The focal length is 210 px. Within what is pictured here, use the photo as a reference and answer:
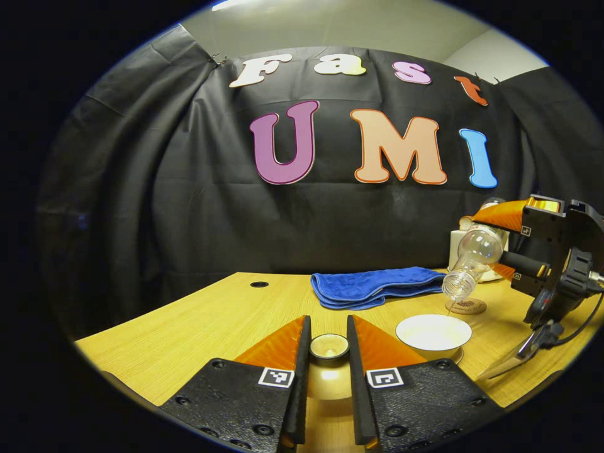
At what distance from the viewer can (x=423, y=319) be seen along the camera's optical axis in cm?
18.4

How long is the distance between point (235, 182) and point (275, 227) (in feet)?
0.800

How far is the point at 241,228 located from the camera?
0.702 m

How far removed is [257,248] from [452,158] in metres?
0.818

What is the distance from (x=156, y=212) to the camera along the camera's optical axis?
25.94 inches

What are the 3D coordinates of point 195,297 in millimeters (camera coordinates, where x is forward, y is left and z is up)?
(423, 271, -196)

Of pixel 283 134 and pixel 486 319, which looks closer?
pixel 486 319

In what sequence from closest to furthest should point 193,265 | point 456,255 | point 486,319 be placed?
point 486,319 → point 456,255 → point 193,265

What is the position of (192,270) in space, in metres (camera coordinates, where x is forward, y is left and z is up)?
(0.691, 0.435, -0.188)

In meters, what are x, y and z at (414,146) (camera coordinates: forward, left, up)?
(0.585, -0.393, 0.332)

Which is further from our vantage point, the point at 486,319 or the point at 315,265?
the point at 315,265

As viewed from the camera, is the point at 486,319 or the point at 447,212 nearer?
the point at 486,319

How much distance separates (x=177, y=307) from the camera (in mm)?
347

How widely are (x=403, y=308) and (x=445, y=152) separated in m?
0.648

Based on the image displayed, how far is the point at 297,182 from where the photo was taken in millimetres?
662

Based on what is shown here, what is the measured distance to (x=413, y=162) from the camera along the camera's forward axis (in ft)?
1.946

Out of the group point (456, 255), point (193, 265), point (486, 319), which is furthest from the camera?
point (193, 265)

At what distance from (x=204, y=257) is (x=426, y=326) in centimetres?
74.1

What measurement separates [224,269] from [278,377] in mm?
716

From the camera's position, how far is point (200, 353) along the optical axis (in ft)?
0.641

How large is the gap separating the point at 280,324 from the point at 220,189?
589 millimetres

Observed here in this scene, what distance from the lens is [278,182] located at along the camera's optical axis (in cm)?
65.9

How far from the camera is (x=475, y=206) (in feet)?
1.802
